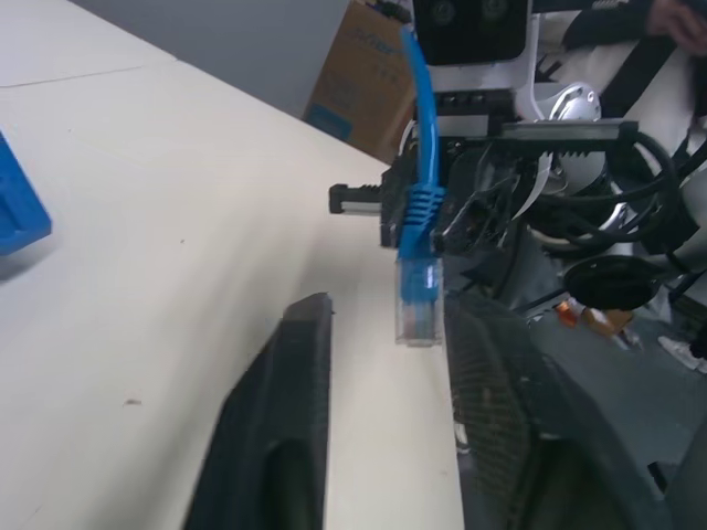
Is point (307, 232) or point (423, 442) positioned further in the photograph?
point (307, 232)

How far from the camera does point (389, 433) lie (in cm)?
24.0

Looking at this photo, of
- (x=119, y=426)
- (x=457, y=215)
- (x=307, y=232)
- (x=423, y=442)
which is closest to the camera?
(x=457, y=215)

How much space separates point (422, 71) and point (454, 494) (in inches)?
7.99

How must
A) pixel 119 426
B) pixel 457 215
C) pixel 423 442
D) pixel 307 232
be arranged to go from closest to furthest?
pixel 457 215, pixel 119 426, pixel 423 442, pixel 307 232

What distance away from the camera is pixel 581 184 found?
26.1cm

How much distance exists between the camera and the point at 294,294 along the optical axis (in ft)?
0.970

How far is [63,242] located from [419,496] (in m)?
0.232

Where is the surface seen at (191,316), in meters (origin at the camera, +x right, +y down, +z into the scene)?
(-0.088, 0.027, 0.237)

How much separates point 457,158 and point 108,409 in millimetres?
169

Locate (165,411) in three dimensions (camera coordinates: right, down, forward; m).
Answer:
(-0.081, 0.062, 0.187)

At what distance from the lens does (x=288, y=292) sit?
295 mm

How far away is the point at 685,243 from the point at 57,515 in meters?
0.363

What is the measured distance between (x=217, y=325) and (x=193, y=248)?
0.223ft

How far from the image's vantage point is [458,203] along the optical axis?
12.2 centimetres

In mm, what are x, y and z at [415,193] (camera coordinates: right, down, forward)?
(16, -18, 109)

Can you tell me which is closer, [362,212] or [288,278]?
[362,212]

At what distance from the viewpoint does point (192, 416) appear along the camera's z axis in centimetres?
19.1

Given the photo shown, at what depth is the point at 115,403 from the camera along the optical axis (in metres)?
0.180

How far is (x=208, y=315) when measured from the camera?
0.797 ft

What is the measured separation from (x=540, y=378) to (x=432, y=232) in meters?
0.051

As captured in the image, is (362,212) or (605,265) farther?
(605,265)

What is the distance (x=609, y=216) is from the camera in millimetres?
273
